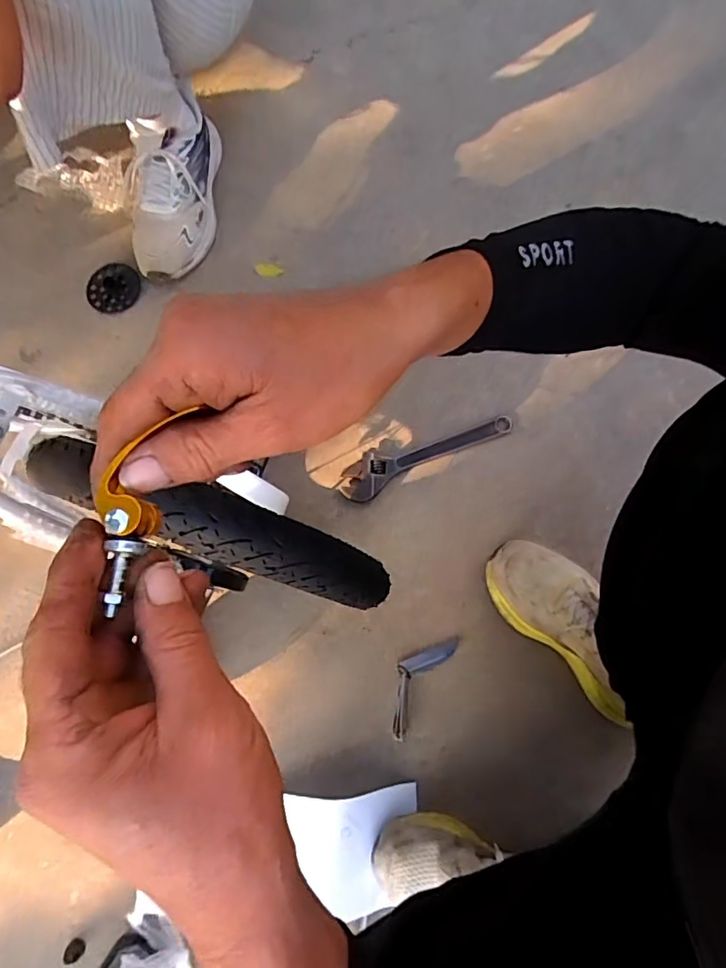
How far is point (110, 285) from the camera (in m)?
0.740
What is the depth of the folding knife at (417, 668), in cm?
65.6
